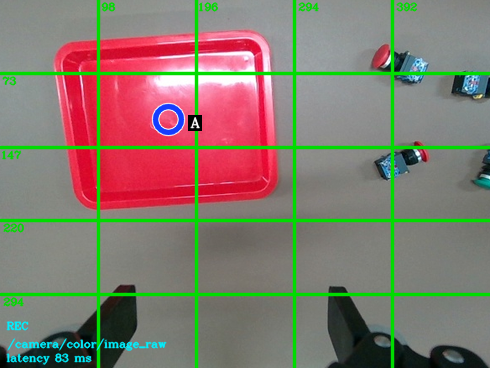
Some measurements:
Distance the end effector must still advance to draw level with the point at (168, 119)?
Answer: Around 38 centimetres
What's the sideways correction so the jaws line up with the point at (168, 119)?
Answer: 13 centimetres left
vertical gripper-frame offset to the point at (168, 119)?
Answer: 11 centimetres up
